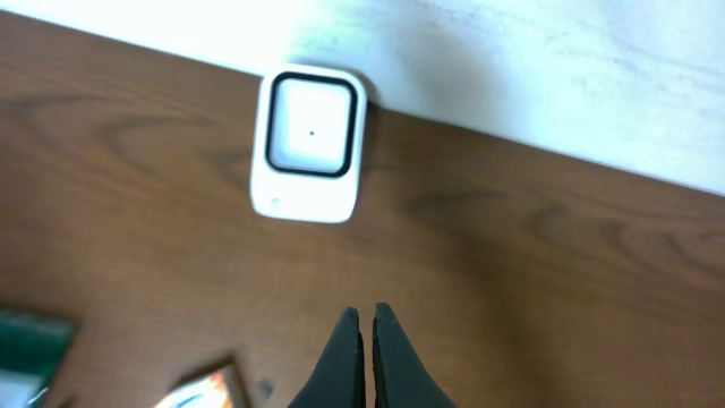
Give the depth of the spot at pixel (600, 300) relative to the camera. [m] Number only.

0.383

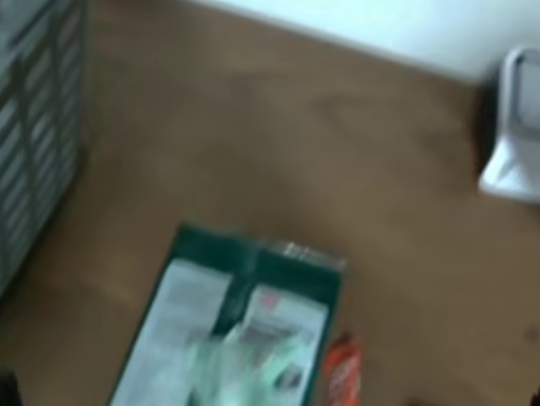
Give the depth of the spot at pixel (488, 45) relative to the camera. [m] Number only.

0.655

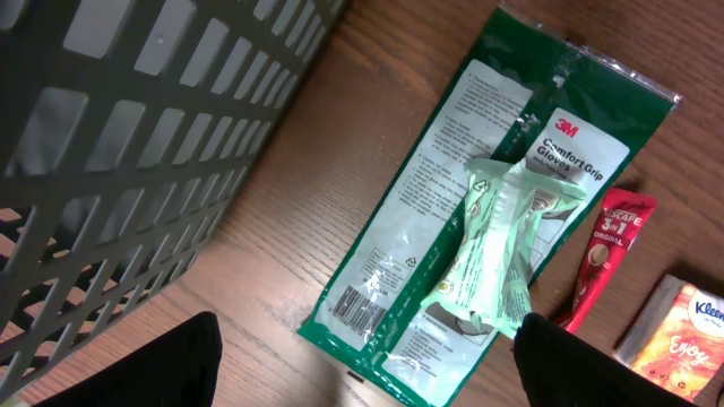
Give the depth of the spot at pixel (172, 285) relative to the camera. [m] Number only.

0.334

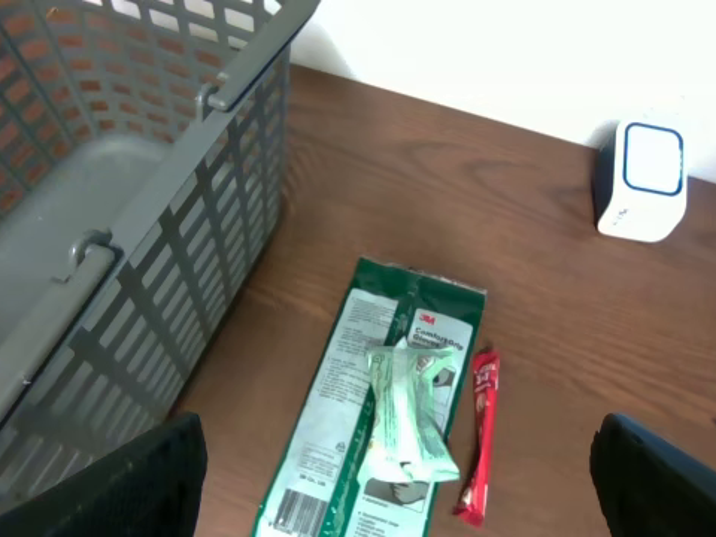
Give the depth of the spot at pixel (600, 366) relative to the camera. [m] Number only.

0.484

